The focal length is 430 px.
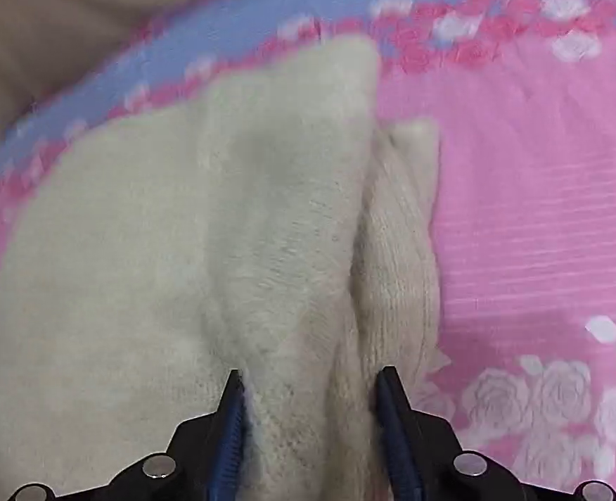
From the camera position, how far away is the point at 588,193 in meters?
0.173

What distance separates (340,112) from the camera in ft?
0.491

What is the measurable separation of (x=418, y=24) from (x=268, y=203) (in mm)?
241

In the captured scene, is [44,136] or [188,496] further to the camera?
[44,136]

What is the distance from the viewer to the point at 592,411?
12.5 cm

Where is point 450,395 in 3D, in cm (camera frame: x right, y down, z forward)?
(5.3, 5.4, 15.1)

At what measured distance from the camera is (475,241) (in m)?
0.185

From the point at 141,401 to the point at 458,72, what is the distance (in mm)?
252

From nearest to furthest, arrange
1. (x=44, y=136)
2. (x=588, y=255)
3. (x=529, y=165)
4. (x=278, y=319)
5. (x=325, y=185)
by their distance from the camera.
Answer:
1. (x=278, y=319)
2. (x=325, y=185)
3. (x=588, y=255)
4. (x=529, y=165)
5. (x=44, y=136)

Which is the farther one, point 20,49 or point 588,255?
point 20,49

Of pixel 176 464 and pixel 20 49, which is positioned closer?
pixel 176 464

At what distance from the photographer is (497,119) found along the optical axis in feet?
0.714

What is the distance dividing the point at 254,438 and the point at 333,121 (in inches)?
4.17

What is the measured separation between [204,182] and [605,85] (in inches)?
8.94

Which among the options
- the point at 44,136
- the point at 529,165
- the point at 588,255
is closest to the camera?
the point at 588,255

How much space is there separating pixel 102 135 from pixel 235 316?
0.542 feet

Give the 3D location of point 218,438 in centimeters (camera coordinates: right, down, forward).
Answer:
(-2.0, 4.1, 8.7)

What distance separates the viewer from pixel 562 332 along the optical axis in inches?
5.79

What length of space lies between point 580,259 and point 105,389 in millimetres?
194

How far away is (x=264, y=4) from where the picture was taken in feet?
1.391

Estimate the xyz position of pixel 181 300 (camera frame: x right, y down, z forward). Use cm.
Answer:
(-4.3, 1.7, 14.4)

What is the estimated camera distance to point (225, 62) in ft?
1.259

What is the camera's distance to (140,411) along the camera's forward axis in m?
0.130
